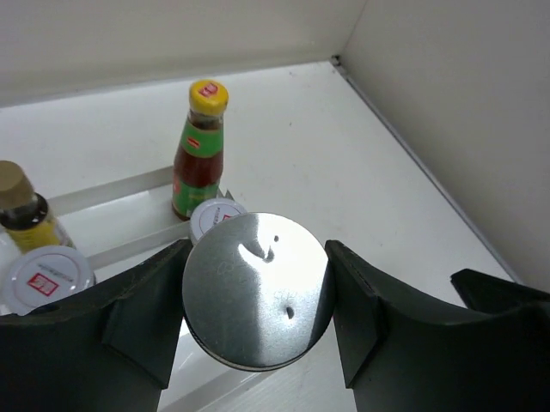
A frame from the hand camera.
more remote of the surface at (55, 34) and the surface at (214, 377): The surface at (55, 34).
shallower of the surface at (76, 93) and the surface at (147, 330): The surface at (147, 330).
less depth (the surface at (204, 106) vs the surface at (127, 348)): The surface at (127, 348).
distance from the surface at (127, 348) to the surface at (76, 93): 52 centimetres.
